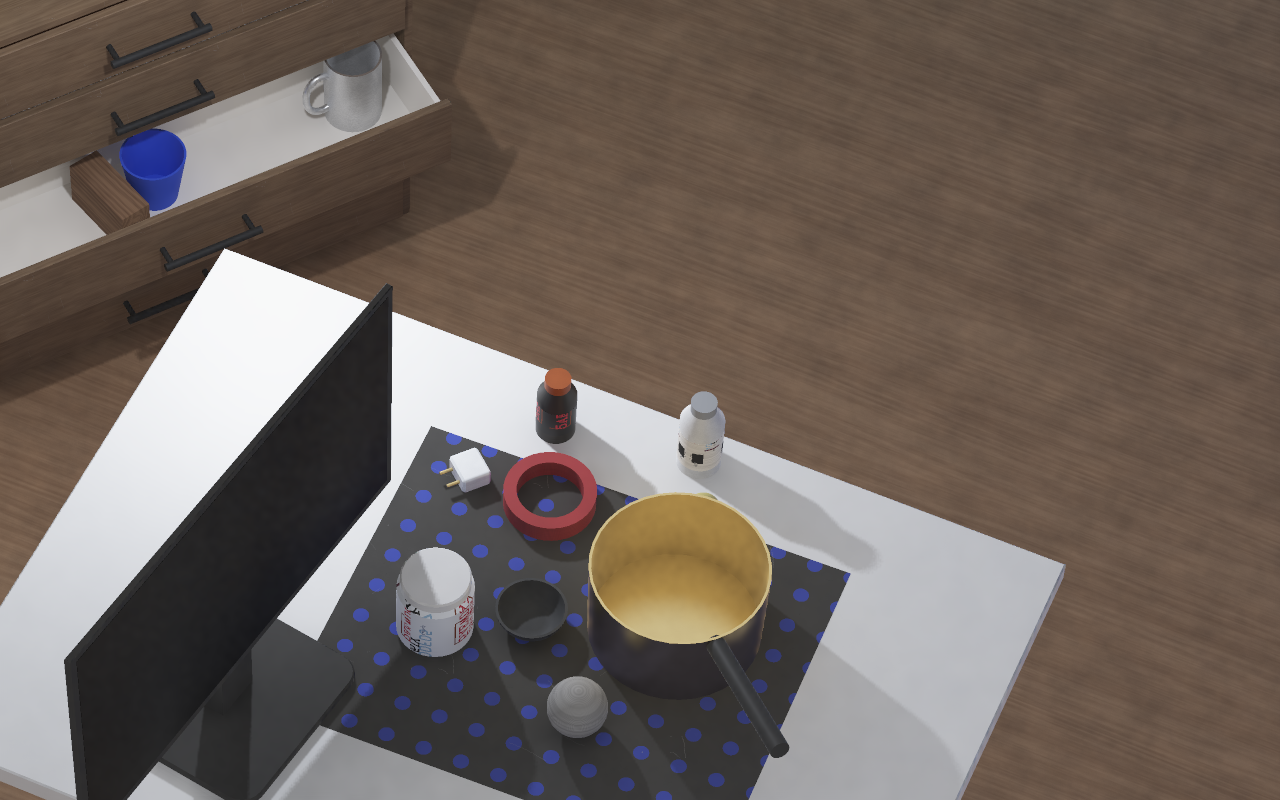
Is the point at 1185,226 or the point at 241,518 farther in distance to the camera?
the point at 1185,226

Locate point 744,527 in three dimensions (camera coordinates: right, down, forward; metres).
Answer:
(0.115, 0.140, 5.182)

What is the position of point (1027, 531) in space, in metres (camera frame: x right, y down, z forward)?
(0.522, 0.177, 6.360)

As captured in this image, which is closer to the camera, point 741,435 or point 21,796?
point 21,796

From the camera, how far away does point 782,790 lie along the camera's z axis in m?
5.103

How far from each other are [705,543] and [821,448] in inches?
46.96

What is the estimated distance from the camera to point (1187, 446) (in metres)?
6.457

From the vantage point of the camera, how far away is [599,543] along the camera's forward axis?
16.944 feet

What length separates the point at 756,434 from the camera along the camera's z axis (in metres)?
6.434

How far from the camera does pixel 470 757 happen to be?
5.108m

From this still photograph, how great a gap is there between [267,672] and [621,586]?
1.338ft

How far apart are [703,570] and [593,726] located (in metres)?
0.265

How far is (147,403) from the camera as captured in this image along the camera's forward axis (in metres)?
5.369

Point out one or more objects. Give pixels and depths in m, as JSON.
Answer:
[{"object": "bowl", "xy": [531, 609], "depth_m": 5.222}, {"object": "ball", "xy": [577, 707], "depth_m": 5.080}]

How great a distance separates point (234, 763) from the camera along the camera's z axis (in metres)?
5.078

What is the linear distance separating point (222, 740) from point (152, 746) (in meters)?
0.169

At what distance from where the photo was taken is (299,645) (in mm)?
5172
